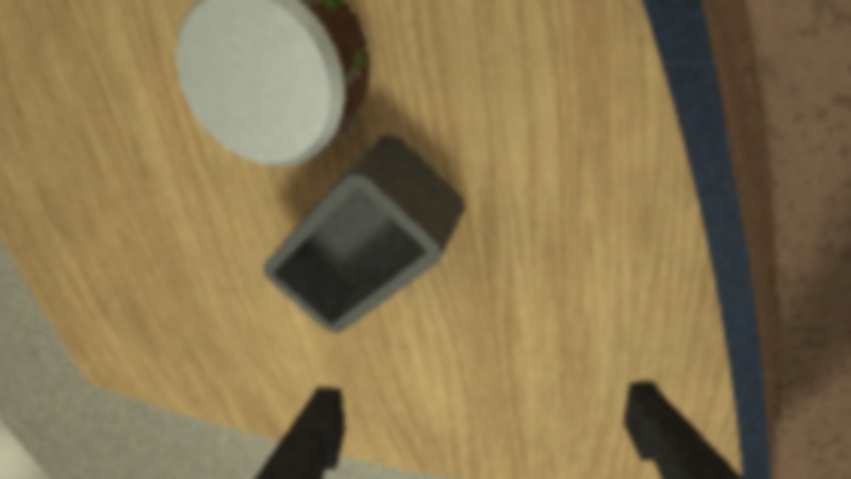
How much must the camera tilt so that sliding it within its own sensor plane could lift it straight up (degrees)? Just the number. 49
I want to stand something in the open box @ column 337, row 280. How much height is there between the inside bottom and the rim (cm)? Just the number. 3
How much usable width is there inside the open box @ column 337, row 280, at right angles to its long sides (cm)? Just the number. 4
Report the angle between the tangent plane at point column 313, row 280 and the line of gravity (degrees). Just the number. 1
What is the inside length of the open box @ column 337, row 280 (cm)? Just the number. 8
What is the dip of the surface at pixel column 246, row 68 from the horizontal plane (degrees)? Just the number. 0
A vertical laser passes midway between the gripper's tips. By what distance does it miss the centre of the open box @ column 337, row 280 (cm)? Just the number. 11
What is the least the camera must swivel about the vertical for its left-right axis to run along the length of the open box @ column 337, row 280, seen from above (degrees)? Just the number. 49
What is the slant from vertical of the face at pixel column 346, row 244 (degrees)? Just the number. 90
